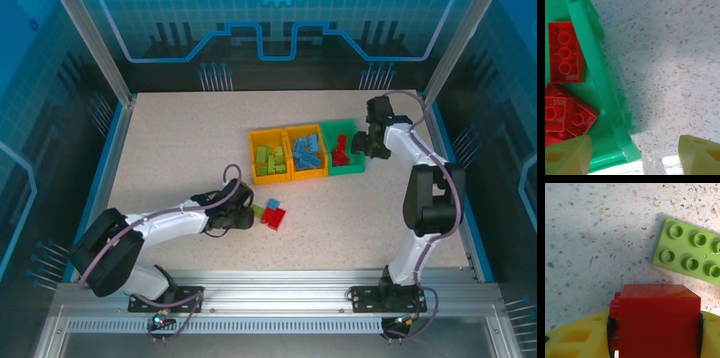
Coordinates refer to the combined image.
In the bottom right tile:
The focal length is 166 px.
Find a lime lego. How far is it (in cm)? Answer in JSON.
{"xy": [703, 259], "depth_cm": 10.6}
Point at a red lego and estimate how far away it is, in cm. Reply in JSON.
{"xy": [659, 321], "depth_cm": 7.6}
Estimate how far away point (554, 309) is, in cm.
10.4
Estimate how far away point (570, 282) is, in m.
0.105
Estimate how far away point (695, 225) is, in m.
0.115
